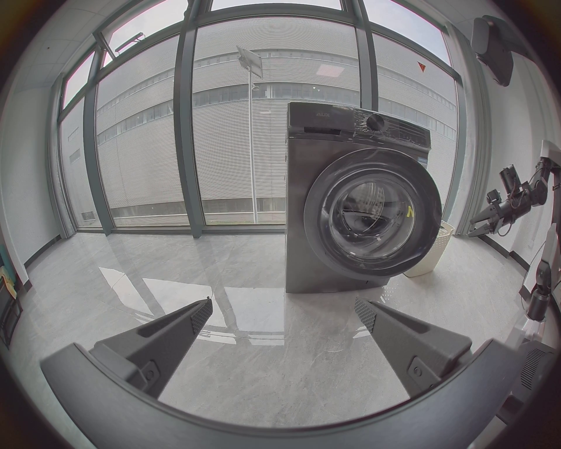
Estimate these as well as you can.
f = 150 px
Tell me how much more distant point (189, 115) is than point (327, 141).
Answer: The gap is 51.0 cm.
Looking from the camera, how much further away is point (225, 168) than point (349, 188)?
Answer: My estimate is 68.5 cm.
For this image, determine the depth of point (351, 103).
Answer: I'd say 96.6 cm.
